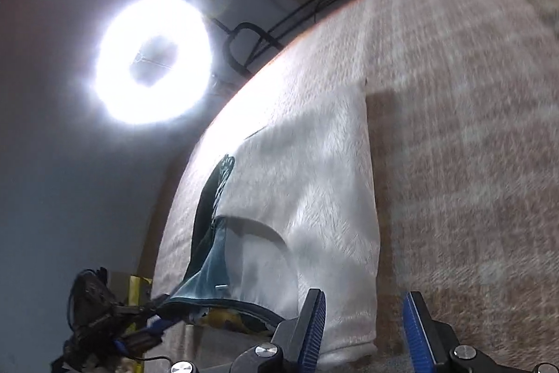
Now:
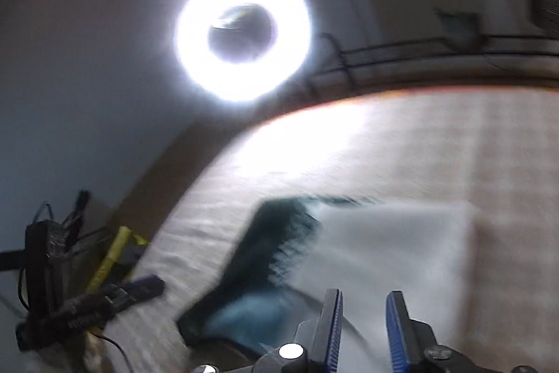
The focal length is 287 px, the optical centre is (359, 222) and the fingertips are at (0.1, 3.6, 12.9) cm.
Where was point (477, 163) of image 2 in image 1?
[370, 48]
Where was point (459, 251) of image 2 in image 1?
[350, 116]
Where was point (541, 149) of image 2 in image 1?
[432, 4]
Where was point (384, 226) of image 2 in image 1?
[286, 131]
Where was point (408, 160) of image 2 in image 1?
[312, 80]
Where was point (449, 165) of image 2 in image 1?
[345, 64]
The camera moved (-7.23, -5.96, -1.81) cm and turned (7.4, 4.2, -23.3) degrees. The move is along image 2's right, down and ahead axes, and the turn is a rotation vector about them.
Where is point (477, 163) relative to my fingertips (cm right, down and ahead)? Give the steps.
In image 1: (370, 48)
Lens distortion: large, but it mostly cancels out here
Without the rotation = (370, 48) rotated by (-7.4, -4.2, 23.3) degrees = (406, 108)
Disparity in x = 406 - 477 = -71 px
Pixels from centre = 406 - 359 = 47 px
Depth = (focal length * move right - pixels from centre * move ahead) / disparity = (287 * (-7.23) - 47 * (-1.81)) / (-71) = (-2075.01 - (-85.07)) / (-71) = -1989.94 / (-71) = 28.0 cm
Right of the camera ~ 12.5 cm
Down from the camera ~ -6.2 cm
From the fingertips = (right, down, depth) - fingertips = (12.5, -6.2, 28.0) - (0.1, 3.6, 12.9) = (12.4, -9.8, 15.1) cm
Would closing now pinch that exact spot? no
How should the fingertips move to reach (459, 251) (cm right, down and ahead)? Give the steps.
In image 1: (350, 116)
Lens distortion: small
Without the rotation = (350, 116) rotated by (-7.4, -4.2, 23.3) degrees = (364, 156)
Disparity in x = 364 - 459 = -95 px
Pixels from centre = 364 - 359 = 5 px
Depth = (focal length * move right - pixels from centre * move ahead) / disparity = (287 * (-7.23) - 5 * (-1.81)) / (-95) = (-2075.01 - (-9.05)) / (-95) = -2065.96 / (-95) = 21.7 cm
Right of the camera ~ 8.0 cm
Down from the camera ~ 2.3 cm
From the fingertips = (right, down, depth) - fingertips = (8.0, 2.3, 21.7) - (0.1, 3.6, 12.9) = (7.9, -1.3, 8.8) cm
Would closing now pinch that exact spot? no
